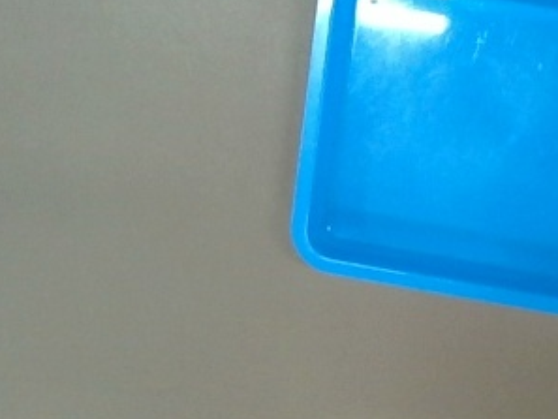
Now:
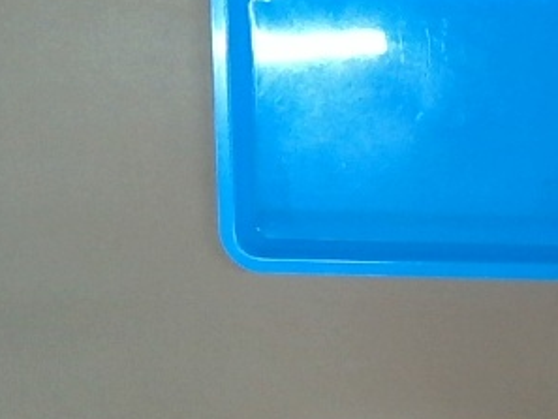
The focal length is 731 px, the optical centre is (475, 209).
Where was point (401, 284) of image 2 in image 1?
[463, 303]
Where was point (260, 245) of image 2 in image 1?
[328, 244]
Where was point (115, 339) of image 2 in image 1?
[166, 313]
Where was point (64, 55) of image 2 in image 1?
[157, 20]
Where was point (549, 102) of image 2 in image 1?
out of view
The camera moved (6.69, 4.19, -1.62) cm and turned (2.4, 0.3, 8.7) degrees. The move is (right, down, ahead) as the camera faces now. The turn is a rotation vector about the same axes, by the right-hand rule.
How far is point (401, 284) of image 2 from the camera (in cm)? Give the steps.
Match in image 1: (463, 303)
Lens distortion: small
Without the rotation = (463, 303) rotated by (-2.4, -0.3, -8.7) degrees = (476, 335)
Disparity in x = 476 − 401 = 75 px
Pixels from centre = 476 − 475 = 1 px
Depth = (focal length × move right − pixels from centre × move ahead) / disparity = (731 × 6.69 − 1 × (-1.62)) / 75 = (4890.39 − (-1.62)) / 75 = 4892.01 / 75 = 65.2 cm
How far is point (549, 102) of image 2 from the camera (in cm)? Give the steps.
Match in image 1: out of view, so can't triangulate
Depth by eye ≈ 61.8 cm
